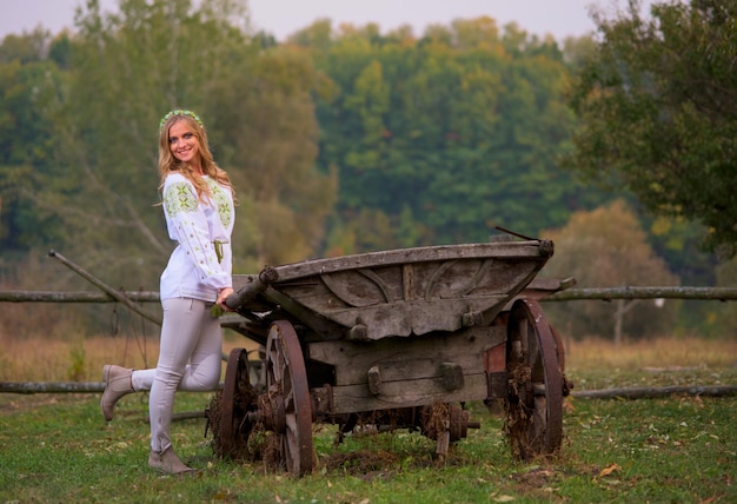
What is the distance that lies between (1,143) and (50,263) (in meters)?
25.2

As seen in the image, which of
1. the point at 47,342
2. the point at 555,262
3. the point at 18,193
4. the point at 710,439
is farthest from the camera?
the point at 18,193

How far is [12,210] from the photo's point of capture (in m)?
63.3

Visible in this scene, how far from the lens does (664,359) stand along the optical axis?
1652 cm

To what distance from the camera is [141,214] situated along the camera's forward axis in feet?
169

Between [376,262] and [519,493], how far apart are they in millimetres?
1458

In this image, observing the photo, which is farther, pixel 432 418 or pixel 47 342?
pixel 47 342

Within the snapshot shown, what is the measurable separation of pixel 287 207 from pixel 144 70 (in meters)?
10.7

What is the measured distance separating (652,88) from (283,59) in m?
42.7

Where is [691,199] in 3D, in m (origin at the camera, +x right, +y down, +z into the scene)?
(4.50, -0.73, 16.11)

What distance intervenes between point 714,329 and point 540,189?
38.1 meters

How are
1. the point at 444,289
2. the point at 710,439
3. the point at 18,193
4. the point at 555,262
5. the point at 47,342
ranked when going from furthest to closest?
the point at 18,193 > the point at 555,262 > the point at 47,342 > the point at 710,439 > the point at 444,289

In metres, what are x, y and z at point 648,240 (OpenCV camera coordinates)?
(16.72, -0.67, 69.19)

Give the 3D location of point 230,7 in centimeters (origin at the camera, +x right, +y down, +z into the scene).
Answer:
(-661, -1168, 5531)

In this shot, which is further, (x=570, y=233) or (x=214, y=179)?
(x=570, y=233)

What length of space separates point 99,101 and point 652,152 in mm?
39493

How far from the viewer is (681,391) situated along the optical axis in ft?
36.2

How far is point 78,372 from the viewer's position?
13047mm

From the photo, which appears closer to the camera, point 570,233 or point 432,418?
point 432,418

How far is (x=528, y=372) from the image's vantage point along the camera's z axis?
7.02m

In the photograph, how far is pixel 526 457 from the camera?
276 inches

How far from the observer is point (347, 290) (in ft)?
21.2

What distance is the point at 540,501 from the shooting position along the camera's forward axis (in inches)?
233
